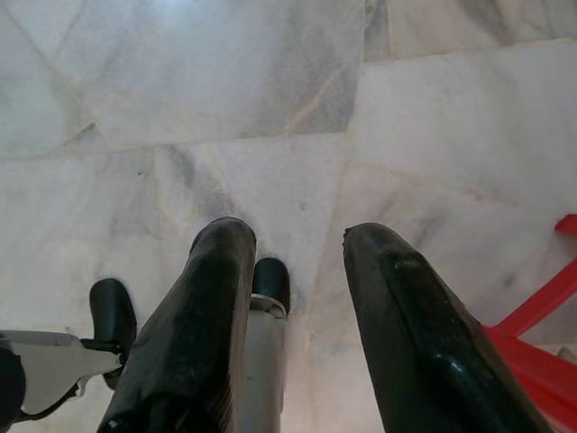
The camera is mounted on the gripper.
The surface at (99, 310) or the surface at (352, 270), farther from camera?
My answer is the surface at (99, 310).
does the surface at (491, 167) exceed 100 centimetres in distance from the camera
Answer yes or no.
no
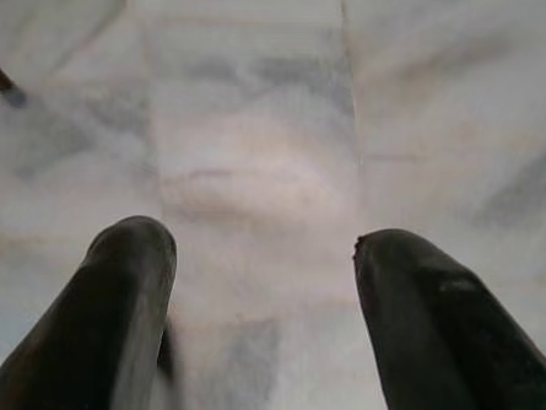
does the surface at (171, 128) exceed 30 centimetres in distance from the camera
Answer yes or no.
yes
